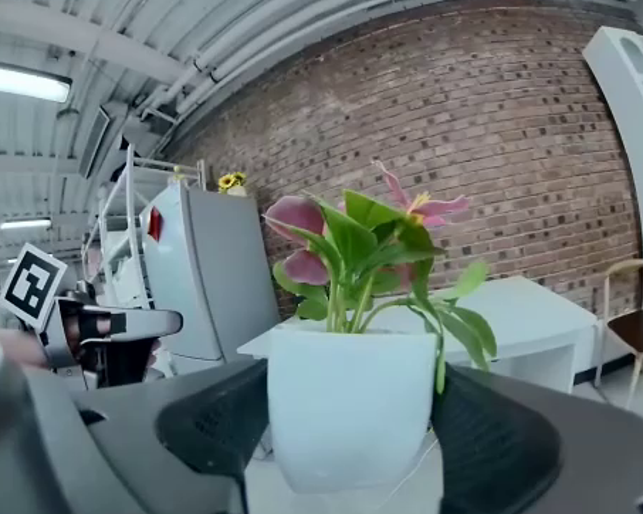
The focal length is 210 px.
Depth check: is the flowers at (355, 240) in front of the point at (513, 212) from the camera's point of view? Write 1 for yes and 0 for no.
Answer: 1
Depth estimate for the point at (321, 155), please.
Answer: 1.238 metres.
What's the 3D distance the point at (517, 190) to the white pot at (352, 403)?
Answer: 1.226 metres.
is the camera less than 0.04 metres away from the point at (283, 379)
Write 1 for yes and 0 for no.
Answer: 0
Range to the white pot at (352, 403)?
Answer: 0.069 metres.
am i right that the point at (517, 190) is further from camera than the point at (301, 112)
Write 1 for yes and 0 for no.
Answer: 0
From the camera, how far is the point at (422, 66)?
Answer: 0.895 metres.
Compute the depth of the point at (392, 155) in camera coordinates.
Answer: 1.044 metres.
